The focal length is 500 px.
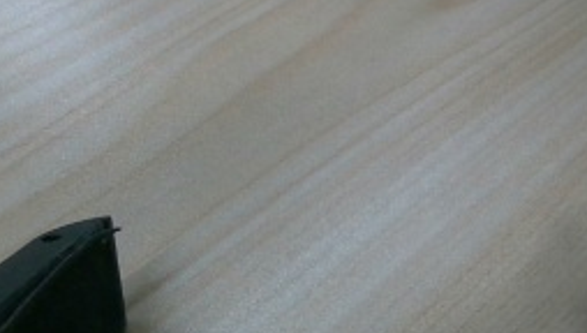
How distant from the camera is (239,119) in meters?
0.122

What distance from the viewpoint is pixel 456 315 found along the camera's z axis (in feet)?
0.312

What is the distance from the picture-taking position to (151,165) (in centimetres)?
11.6

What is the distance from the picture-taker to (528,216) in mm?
105

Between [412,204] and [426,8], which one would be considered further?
[426,8]

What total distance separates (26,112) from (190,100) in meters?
0.039

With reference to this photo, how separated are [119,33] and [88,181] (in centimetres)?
4.5

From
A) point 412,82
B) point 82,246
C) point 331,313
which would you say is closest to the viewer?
point 82,246

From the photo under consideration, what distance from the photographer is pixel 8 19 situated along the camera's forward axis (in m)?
0.142

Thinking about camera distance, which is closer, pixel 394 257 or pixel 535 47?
pixel 394 257

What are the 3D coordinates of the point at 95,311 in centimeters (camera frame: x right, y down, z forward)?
(-2.9, 2.2, 7.5)

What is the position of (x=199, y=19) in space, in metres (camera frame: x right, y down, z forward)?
(-0.025, -0.039, 0.139)

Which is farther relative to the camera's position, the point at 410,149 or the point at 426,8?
the point at 426,8

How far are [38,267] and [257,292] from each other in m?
0.044

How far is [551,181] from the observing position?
0.357 ft

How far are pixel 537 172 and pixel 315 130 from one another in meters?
0.052

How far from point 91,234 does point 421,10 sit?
104 millimetres

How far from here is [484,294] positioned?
0.097 meters

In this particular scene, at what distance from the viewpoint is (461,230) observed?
0.104m

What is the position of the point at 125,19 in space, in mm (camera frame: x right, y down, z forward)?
(-45, -39, 140)

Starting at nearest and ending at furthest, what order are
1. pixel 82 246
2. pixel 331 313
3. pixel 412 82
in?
pixel 82 246, pixel 331 313, pixel 412 82

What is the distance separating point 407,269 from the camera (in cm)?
10.0
